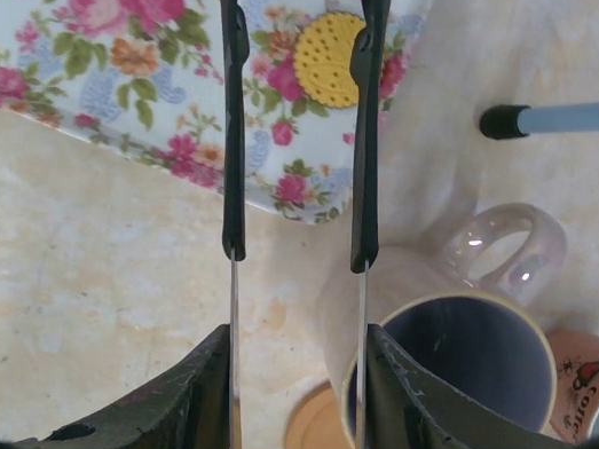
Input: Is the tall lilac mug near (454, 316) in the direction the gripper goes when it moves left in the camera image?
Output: No.
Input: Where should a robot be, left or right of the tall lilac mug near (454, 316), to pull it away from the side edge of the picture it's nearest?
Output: Left.
